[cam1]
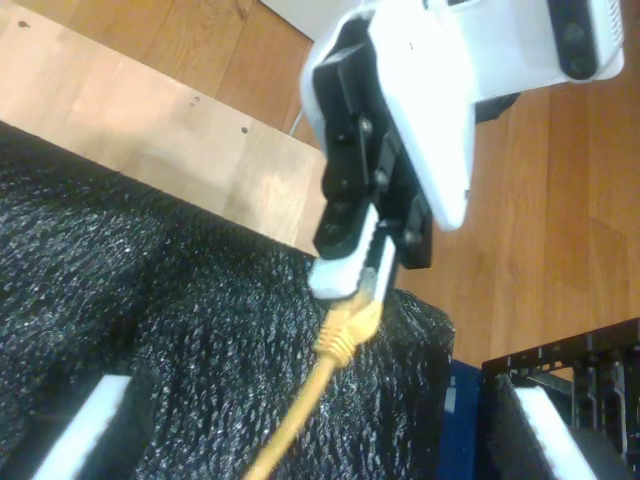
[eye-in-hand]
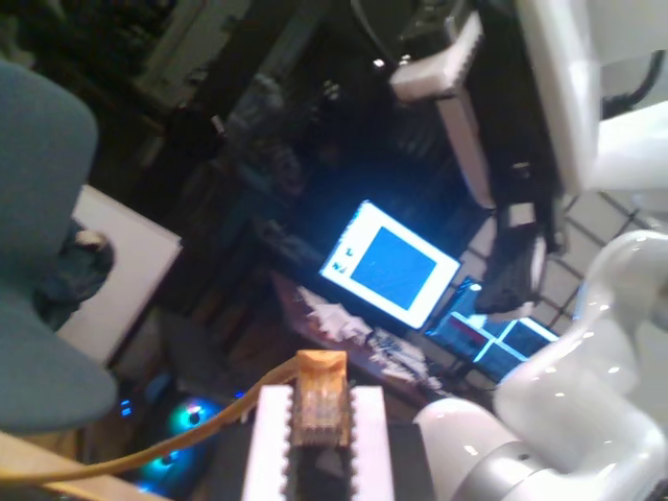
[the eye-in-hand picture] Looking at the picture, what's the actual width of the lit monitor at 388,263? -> The lit monitor at 388,263: about 1.0 ft.
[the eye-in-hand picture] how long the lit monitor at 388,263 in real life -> I'd guess 1.4 ft.
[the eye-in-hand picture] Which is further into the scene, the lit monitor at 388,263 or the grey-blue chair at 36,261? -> The farther one is the lit monitor.
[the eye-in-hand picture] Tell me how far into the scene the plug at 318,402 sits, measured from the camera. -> Roughly 0.4 ft from the viewpoint.
